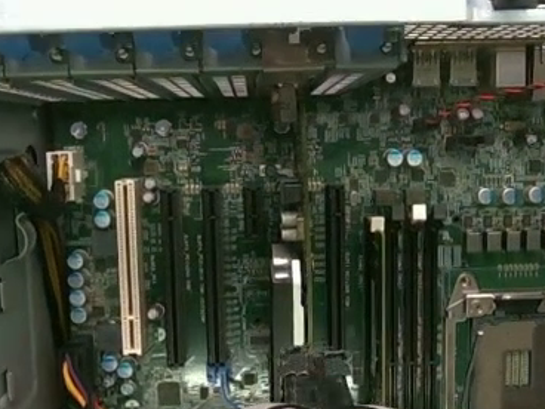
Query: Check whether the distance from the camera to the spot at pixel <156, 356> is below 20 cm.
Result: No.
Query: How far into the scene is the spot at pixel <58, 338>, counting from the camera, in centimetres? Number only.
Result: 29.2
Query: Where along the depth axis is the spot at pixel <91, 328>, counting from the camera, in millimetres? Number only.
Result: 296
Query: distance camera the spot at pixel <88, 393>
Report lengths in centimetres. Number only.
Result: 26.0
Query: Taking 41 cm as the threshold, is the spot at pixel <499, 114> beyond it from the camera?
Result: No.
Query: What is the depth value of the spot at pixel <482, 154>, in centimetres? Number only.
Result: 29.5
